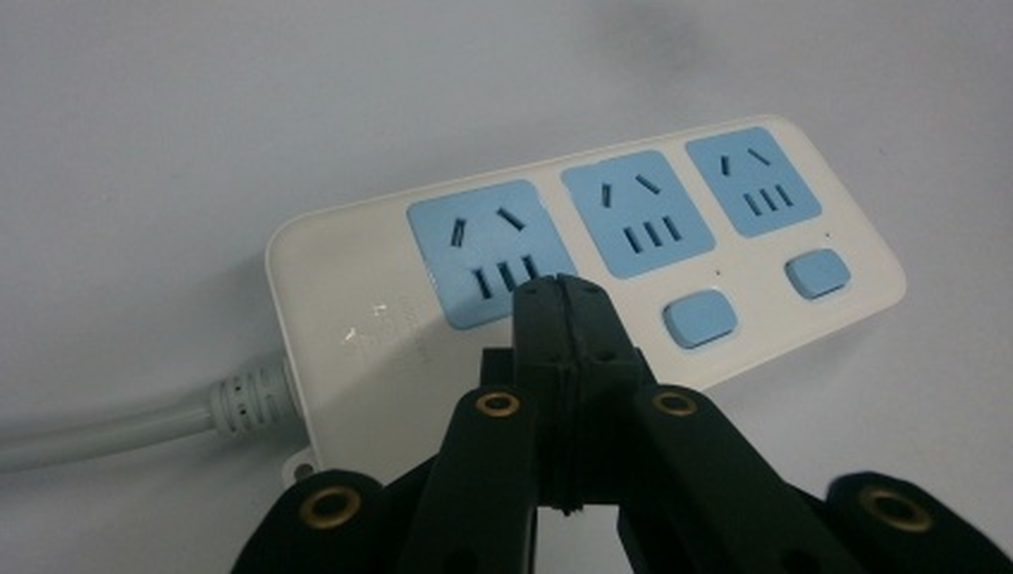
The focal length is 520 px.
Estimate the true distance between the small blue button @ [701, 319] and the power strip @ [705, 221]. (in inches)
It comes to 1.2 in.
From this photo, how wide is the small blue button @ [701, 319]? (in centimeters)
Approximately 1.2 cm.
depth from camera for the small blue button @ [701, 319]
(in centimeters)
The depth is 12.8 cm.
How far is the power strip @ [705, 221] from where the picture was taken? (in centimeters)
It's 14.2 cm away.
